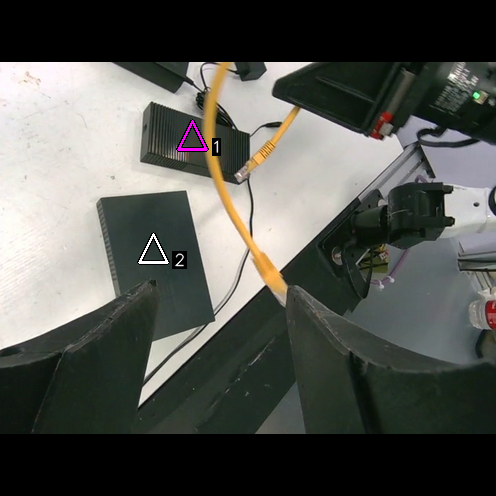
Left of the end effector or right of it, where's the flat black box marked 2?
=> left
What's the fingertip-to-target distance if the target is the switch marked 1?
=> about 0.308 m
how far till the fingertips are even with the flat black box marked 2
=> about 0.153 m
